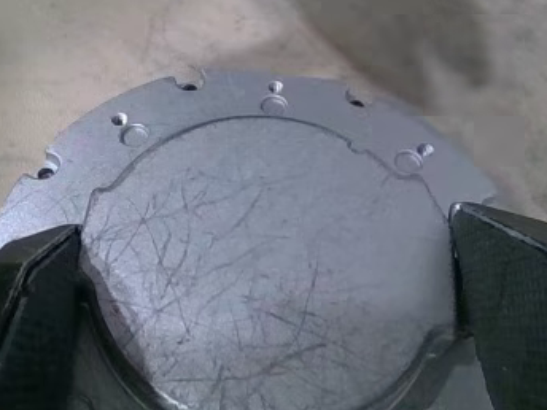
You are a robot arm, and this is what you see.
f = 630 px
Give me the range from the camera to pixel (102,145).
108 mm
So is pixel (172,264) further from the camera than 60 mm, would you say? Yes or no?
yes
what depth is pixel (302,148) at
111 mm
Range to pixel (123,119)?
113 mm
please estimate depth for pixel (417,119)
119 mm
Say whether pixel (150,92) sits closer to the lens than pixel (541,172) does. Yes or no?
yes
Kindly provide the distance between pixel (541,172) and pixel (302,148).
77 mm
